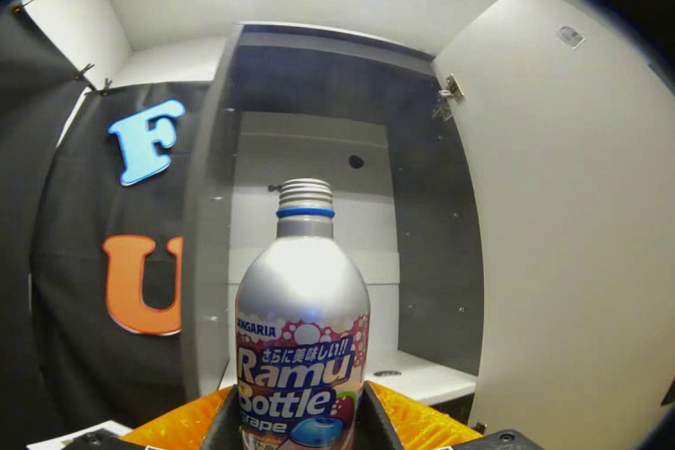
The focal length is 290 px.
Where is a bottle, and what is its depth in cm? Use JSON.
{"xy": [300, 298], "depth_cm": 10.1}
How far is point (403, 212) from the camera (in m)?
0.556
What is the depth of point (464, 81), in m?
0.301
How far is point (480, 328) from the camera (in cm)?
32.1
